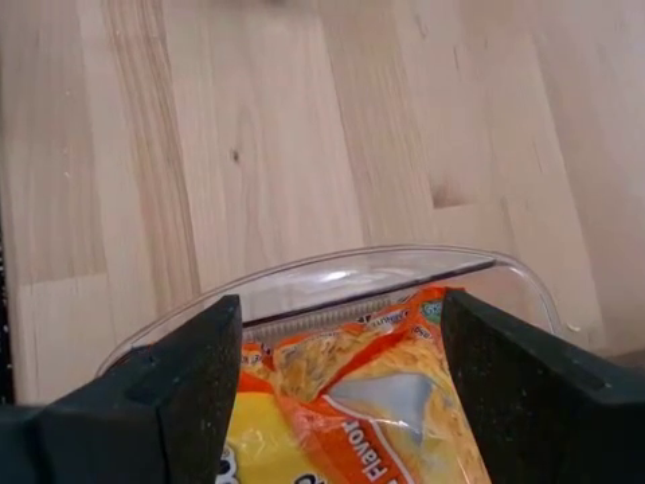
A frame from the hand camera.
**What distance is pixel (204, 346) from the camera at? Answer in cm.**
Around 7.4 cm.

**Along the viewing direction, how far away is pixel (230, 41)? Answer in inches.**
10.1 in or so.

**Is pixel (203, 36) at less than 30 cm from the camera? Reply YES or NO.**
YES

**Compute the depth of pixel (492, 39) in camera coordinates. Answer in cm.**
That's 28.8 cm.

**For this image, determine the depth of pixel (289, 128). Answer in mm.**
Its depth is about 254 mm.

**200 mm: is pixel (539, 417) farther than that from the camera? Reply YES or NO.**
NO

